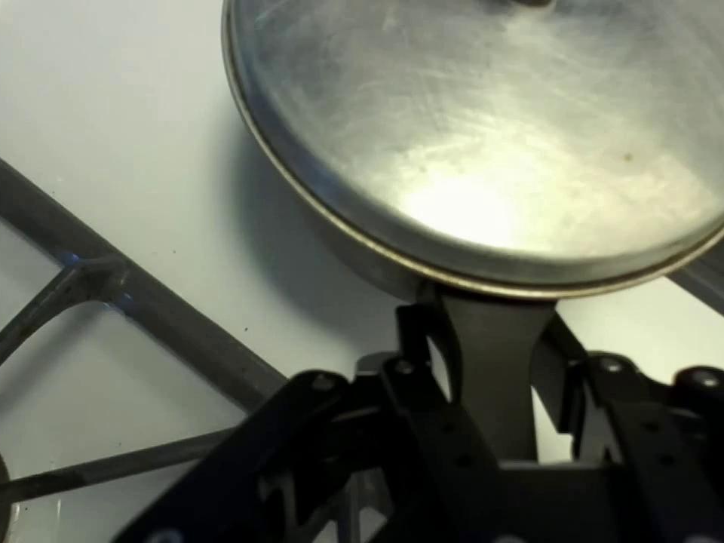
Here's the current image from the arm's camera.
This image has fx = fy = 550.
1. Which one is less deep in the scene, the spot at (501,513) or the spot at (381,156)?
Between the spot at (381,156) and the spot at (501,513), the nearer to the camera turns out to be the spot at (501,513).
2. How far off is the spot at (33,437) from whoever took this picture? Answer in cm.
Along the camera's viewing axis, the spot at (33,437) is 24.1 cm out.
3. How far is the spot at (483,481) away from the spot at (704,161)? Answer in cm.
The Euclidean distance from the spot at (483,481) to the spot at (704,161) measures 10.8 cm.
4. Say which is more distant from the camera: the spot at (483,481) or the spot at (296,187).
As for the spot at (483,481) and the spot at (296,187), the farther away is the spot at (296,187).
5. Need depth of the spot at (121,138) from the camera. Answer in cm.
The spot at (121,138) is at a depth of 26.0 cm.
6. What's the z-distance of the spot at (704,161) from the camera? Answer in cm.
From the lens, the spot at (704,161) is about 14.0 cm away.
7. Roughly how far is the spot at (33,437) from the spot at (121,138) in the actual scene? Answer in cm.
The distance of the spot at (33,437) from the spot at (121,138) is about 13.7 cm.
